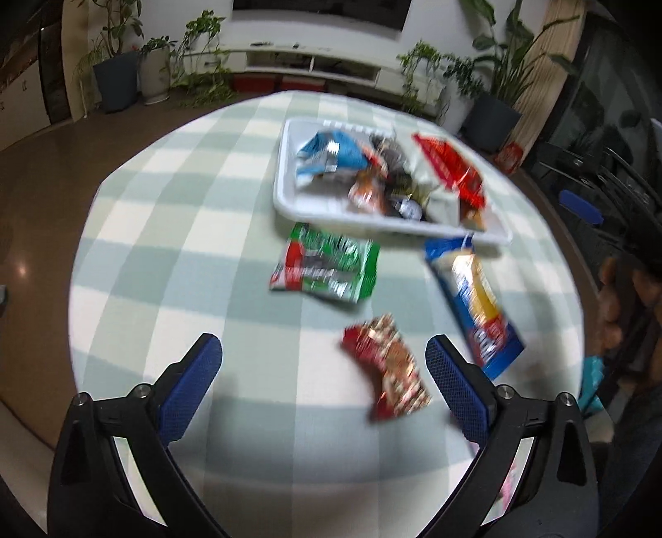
Looking at this photo, would you say point 474,309 is nearer to the camera than point 336,208?
Options: No | Yes
Yes
Is the separation between point 491,256 and the camera under 20 inches?
Options: Yes | No
Yes
How far is point 392,455 to point 474,309?
Options: 4.9 inches | 9.3 inches
4.9 inches
Which of these is closer to the viewer: point 158,370 or point 169,235?
Options: point 169,235 | point 158,370
point 158,370
How far from the camera would you say point 416,431 is?
Options: 1.8 inches | 9.0 inches | 3.1 inches | 5.3 inches
5.3 inches
Guess how far point 392,455 is from the lens.
Options: 4.8 inches | 2.5 inches | 1.2 inches
4.8 inches
Measure point 491,256 to point 158,370, straight line.
Options: 6.3 inches | 28.1 inches | 13.3 inches
13.3 inches
